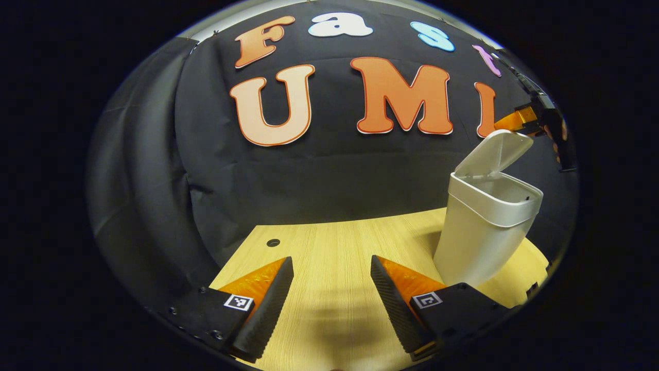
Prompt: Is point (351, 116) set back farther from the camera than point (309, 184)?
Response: No

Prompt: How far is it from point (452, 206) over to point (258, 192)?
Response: roughly 585 mm

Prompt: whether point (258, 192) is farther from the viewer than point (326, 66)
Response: Yes

